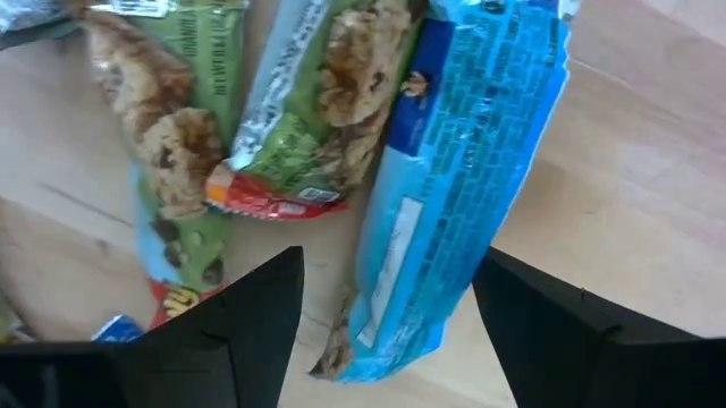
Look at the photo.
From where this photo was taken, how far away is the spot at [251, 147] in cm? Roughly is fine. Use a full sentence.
Measured from the camera, the spot at [251, 147] is 9 centimetres away.

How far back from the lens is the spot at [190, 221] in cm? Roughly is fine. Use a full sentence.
The picture puts the spot at [190, 221] at a depth of 10 centimetres.

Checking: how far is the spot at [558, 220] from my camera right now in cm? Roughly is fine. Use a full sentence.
The distance from the camera to the spot at [558, 220] is 11 centimetres.

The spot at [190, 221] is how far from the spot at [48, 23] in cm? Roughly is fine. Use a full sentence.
The actual distance between the spot at [48, 23] and the spot at [190, 221] is close to 6 centimetres.

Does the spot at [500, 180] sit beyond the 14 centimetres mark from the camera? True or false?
false

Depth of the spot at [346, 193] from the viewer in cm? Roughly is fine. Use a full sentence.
The z-distance from the camera to the spot at [346, 193] is 10 centimetres.

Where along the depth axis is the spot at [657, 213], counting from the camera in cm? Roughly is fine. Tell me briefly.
The camera depth at the spot at [657, 213] is 11 centimetres.

